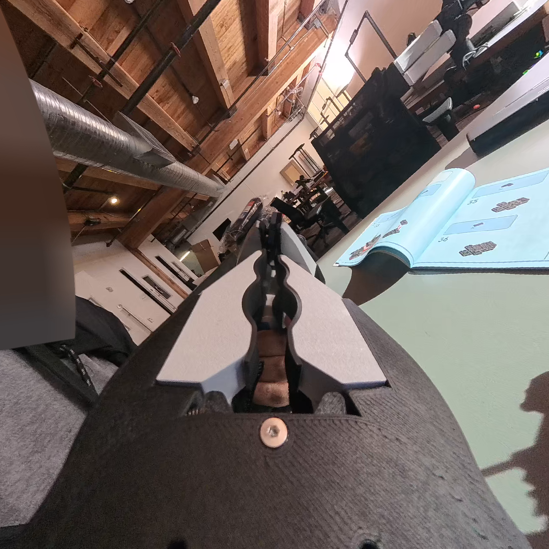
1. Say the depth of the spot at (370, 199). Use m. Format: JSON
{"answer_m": 1.303}
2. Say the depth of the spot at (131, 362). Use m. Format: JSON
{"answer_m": 0.069}
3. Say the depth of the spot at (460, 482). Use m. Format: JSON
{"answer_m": 0.047}
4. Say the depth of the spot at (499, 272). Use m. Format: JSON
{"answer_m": 0.172}
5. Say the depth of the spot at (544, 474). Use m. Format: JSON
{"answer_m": 0.094}
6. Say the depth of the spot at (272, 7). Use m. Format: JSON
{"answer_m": 3.545}
